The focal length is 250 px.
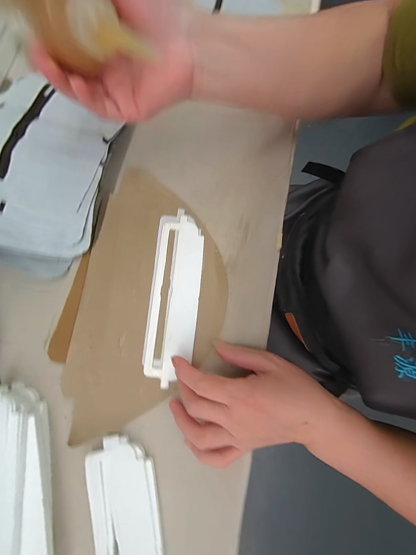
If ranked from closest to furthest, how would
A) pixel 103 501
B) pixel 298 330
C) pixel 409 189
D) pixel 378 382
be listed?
pixel 409 189
pixel 378 382
pixel 103 501
pixel 298 330

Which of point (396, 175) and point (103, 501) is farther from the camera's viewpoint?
point (103, 501)

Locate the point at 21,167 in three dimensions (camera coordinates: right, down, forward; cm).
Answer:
(-20.2, -11.9, 26.6)

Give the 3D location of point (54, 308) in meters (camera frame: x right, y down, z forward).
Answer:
(-0.175, 0.035, 0.281)

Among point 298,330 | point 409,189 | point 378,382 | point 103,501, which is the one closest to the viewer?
point 409,189

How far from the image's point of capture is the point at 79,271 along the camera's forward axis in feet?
0.93

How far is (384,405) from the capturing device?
0.21 m

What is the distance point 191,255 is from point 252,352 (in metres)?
0.13

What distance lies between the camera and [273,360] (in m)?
0.24

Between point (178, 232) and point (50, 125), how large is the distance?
0.604 feet

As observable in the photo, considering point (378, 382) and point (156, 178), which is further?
point (156, 178)

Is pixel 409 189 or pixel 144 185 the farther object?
pixel 144 185

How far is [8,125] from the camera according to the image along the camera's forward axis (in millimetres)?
273

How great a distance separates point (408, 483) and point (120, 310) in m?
0.32

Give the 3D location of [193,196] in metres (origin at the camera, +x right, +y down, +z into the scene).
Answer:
(-0.018, -0.099, 0.302)

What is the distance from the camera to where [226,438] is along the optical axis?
21.8 cm

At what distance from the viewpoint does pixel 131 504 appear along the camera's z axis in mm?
238

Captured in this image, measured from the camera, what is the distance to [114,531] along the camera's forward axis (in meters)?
0.23

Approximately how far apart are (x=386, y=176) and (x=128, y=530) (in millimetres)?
393

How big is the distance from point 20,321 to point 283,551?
1826 mm

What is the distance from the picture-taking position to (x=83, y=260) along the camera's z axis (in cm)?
28.6

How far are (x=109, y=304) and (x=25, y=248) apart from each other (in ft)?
0.36

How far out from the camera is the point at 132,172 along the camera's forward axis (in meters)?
0.29
